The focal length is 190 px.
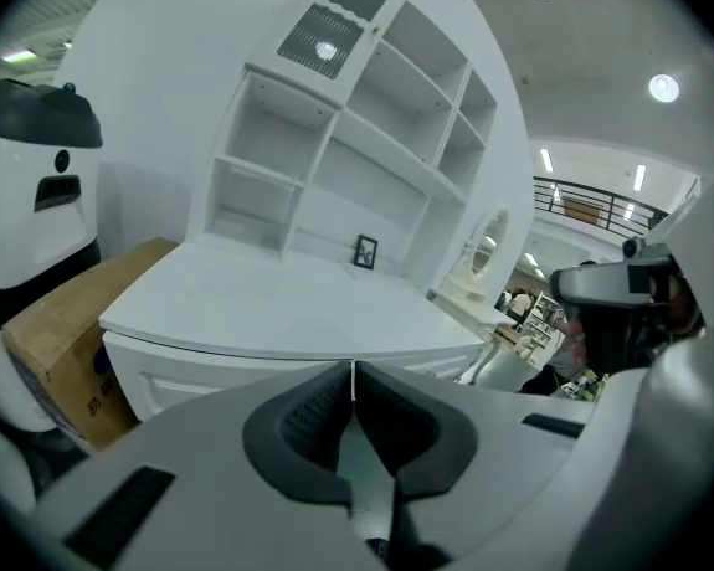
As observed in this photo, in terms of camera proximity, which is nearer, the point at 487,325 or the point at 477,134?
the point at 477,134

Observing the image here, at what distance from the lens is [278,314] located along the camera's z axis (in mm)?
347

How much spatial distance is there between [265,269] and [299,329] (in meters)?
0.247

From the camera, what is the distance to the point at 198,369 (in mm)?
204

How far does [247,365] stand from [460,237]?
1.494 meters

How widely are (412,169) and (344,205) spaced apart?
1.136 feet

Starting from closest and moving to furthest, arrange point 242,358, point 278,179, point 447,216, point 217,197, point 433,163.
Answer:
point 242,358 → point 278,179 → point 217,197 → point 433,163 → point 447,216

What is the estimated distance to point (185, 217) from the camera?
56.3cm

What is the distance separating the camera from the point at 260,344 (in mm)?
261

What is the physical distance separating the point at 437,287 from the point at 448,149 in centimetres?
98.2

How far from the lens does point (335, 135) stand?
0.628 metres

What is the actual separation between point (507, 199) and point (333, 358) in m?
2.046

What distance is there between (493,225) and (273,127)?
187.4cm

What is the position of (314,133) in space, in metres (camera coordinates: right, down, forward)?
(-0.168, -0.604, 0.603)

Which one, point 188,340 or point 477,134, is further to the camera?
point 477,134

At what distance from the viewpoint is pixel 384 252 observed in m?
1.045

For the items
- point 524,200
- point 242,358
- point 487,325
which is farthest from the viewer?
point 524,200

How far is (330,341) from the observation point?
1.122ft

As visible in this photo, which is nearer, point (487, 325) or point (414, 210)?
point (414, 210)

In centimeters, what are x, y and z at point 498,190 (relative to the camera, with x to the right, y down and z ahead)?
(122.8, -79.9, 127.9)

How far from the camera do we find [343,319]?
435 millimetres

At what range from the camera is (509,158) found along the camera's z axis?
1.180 m

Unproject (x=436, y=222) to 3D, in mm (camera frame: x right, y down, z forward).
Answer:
(446, -347, 970)
